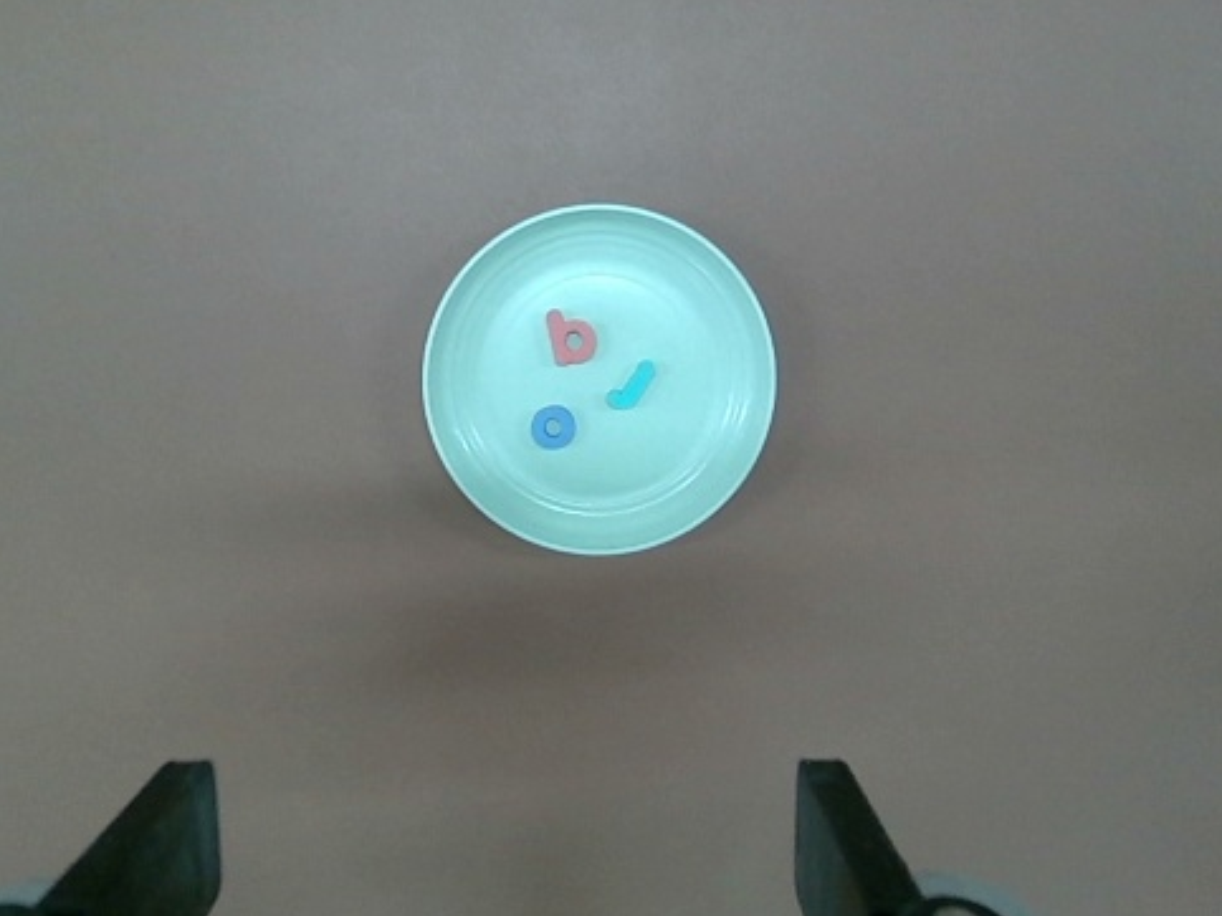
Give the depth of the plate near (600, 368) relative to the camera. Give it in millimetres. 567 mm
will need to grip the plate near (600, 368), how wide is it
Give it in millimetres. 196 mm
